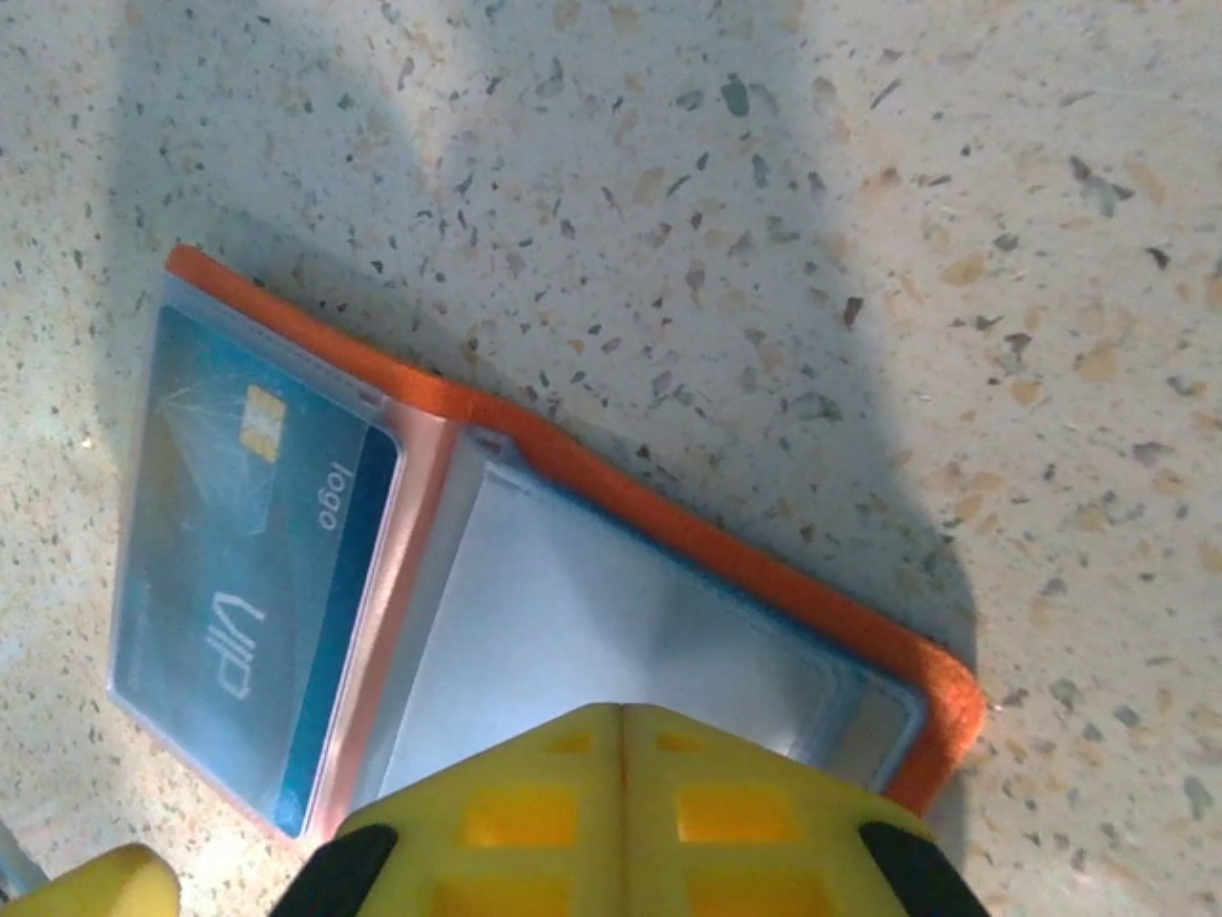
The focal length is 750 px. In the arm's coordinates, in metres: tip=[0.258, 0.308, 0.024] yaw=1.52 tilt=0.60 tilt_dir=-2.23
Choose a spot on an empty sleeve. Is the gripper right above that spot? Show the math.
Empty sleeve: pixel (611, 631)
Where the gripper would land: (677, 696)
Gap right in the image ≈ -0.005 m
Gap up in the image ≈ 0.013 m
Image right, in the arm's axes = (cos(yaw), sin(yaw)) = (cos(1.52), sin(1.52)) = (0.051, 0.999)
Image up, in the arm's axes = (-sin(yaw), cos(yaw)) = (-0.999, 0.051)
Move = gap right × image right + gap up × image up = -0.005 × (0.051, 0.999) + 0.013 × (-0.999, 0.051) = (-0.013, -0.004) m
New position = tip + move = (0.258, 0.308) + (-0.013, -0.004) = (0.245, 0.304) m
Length of the move = √((-0.013)² + (-0.004)²) = 0.014 m
Lined up (within 0.02 m)? 0.014 < 0.02, so yes
